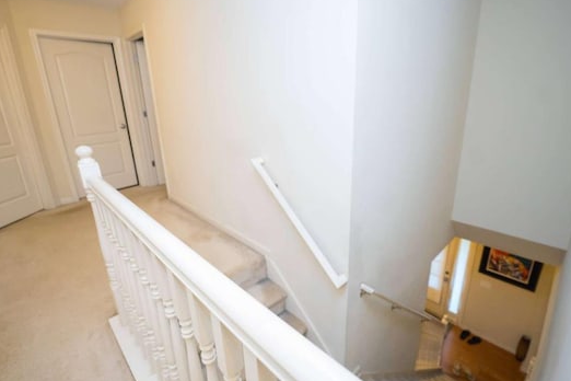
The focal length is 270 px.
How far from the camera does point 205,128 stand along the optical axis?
97.6 inches

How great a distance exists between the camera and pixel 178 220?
2.92 m

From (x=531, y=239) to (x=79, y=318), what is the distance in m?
3.74

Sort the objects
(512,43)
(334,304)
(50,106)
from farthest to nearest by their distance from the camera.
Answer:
1. (50,106)
2. (512,43)
3. (334,304)

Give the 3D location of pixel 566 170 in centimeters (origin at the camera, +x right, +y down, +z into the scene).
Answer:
(237, -17, 216)

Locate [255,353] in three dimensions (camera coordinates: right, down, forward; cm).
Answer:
(-5, 30, 52)

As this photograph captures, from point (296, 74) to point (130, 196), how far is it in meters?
3.13

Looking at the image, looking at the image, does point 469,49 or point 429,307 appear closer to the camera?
point 469,49

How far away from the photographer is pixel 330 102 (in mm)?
1455

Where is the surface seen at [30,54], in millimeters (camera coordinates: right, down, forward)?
(-2921, -1570, 3160)

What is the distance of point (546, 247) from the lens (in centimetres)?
244

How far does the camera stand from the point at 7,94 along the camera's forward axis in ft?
9.92

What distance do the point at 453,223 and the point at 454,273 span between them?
3167 mm

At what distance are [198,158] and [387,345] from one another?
253cm

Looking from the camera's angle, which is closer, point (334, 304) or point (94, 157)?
point (334, 304)

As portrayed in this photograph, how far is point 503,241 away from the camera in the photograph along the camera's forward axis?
8.84ft

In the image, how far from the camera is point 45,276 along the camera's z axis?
229 cm

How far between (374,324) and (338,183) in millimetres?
1352

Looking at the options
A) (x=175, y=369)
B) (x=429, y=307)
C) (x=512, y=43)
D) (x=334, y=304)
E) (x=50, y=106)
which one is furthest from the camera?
(x=429, y=307)

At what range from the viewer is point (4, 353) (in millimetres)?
1610

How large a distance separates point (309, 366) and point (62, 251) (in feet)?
10.1

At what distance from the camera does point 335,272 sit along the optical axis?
170 cm

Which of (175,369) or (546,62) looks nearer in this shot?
(175,369)
